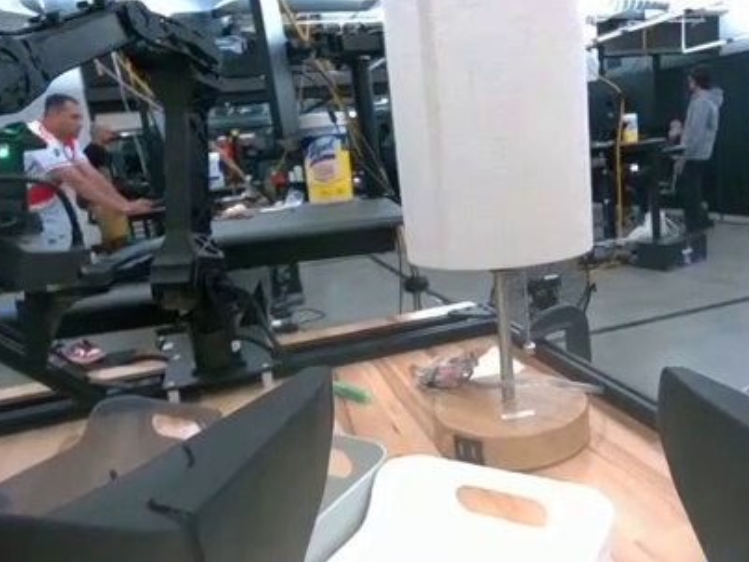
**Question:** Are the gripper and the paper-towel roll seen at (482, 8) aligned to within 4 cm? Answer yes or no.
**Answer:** no

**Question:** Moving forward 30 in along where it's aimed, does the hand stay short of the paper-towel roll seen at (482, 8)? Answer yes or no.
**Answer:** no

